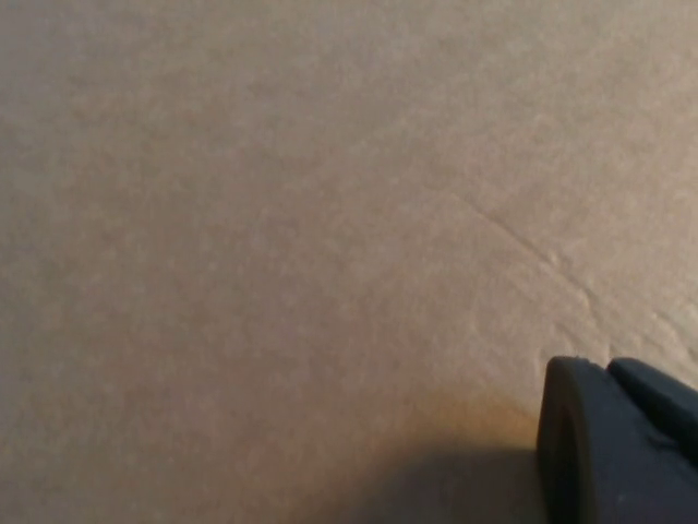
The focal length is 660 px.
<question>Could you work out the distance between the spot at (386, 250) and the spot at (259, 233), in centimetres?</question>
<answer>3.0 centimetres.</answer>
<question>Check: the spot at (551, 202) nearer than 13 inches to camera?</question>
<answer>Yes.</answer>
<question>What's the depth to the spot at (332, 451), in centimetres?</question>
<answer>12.6 centimetres.</answer>
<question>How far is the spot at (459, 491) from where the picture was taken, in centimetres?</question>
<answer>12.3 centimetres.</answer>
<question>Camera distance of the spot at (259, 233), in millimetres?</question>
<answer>153 millimetres.</answer>
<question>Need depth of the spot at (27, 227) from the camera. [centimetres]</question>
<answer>15.2 centimetres.</answer>
